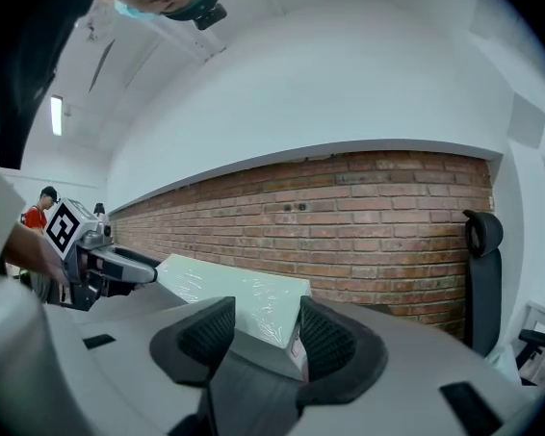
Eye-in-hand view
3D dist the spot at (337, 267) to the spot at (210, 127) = 41.7 in
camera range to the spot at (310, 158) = 26.6 in
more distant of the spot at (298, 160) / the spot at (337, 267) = the spot at (298, 160)
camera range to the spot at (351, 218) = 23.2 in
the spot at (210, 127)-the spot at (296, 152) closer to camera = the spot at (296, 152)
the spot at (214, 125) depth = 30.5 in
